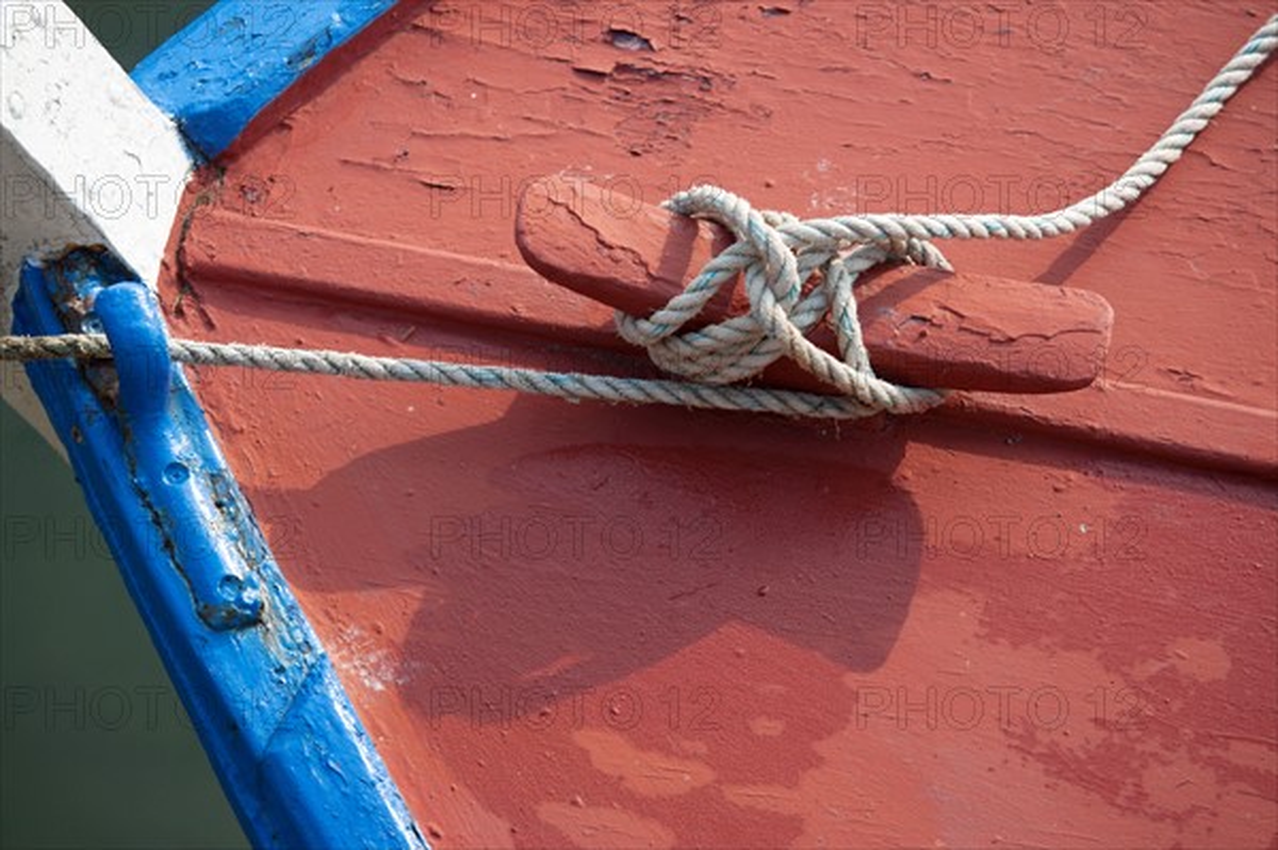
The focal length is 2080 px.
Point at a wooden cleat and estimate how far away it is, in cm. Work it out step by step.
Position in the image: (887, 299)
Opposite edges: (516, 226), (1100, 358)
Size in pixels = √((1100 - 516)² + (358 - 226)²) = 599 px
True size ≈ 28.0 cm
Distance from the camera = focal length · true size / size in pixels = 2080 · 28.0 / 599 = 97.2 cm
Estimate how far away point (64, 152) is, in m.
0.997
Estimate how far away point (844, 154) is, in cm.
108.3
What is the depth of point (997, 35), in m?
1.115
